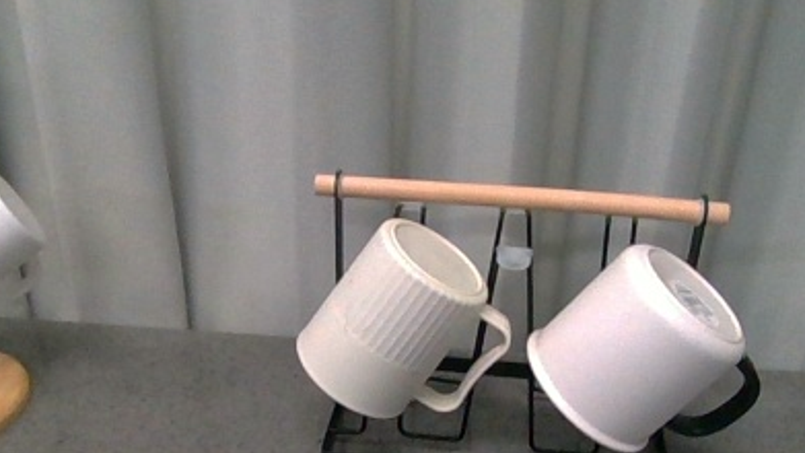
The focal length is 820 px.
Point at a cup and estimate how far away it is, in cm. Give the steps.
Position in the image: (412, 293)
Edges: (349, 409), (466, 258)
Size in pixels = sqrt((466 - 349)**2 + (409 - 258)**2) = 191 px
True size ~ 11.5 cm
Depth = focal length * true size / size in pixels = 820 * 11.5 / 191 = 49.4 cm
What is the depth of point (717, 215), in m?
0.473
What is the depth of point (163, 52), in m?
0.597
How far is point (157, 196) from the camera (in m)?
0.641
